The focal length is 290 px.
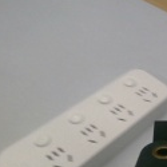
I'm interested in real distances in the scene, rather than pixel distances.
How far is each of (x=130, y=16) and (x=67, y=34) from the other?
125mm

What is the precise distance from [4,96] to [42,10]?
0.221 meters

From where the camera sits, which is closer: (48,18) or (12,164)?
(12,164)

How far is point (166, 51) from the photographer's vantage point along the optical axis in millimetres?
466

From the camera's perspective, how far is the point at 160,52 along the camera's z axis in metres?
0.463

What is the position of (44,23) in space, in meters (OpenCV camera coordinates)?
(-0.063, -0.104, 0.539)

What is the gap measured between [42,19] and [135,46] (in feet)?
0.580

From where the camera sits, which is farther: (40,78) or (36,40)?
(36,40)

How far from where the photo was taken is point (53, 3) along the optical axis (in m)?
0.587

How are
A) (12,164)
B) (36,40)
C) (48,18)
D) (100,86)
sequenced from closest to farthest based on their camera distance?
(12,164) < (100,86) < (36,40) < (48,18)

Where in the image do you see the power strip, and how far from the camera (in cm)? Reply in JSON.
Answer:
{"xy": [86, 128], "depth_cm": 32.9}

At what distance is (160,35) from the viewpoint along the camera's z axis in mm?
498

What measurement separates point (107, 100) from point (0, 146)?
0.418 ft

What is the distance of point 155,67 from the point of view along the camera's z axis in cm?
43.8

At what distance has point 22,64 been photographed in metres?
0.460

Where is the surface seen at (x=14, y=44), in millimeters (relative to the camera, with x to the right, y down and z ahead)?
(-103, -60, 497)

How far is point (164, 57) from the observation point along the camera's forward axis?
45.3 centimetres

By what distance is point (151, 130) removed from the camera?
356 mm
